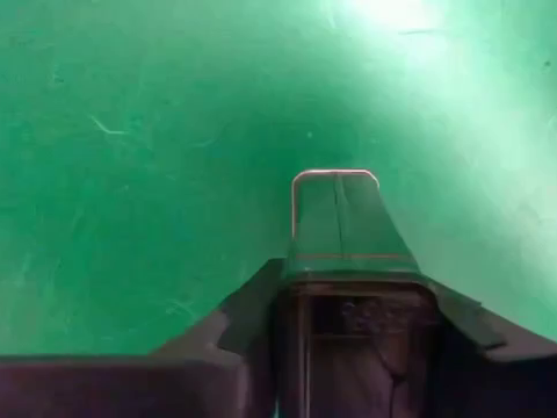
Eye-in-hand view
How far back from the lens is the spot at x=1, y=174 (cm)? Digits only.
16
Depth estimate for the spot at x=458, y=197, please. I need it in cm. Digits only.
14
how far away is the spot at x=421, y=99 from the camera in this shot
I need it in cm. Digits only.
13
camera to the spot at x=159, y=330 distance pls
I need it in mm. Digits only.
178
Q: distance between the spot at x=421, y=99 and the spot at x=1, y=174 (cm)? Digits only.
17
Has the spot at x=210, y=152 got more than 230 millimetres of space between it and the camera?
nope
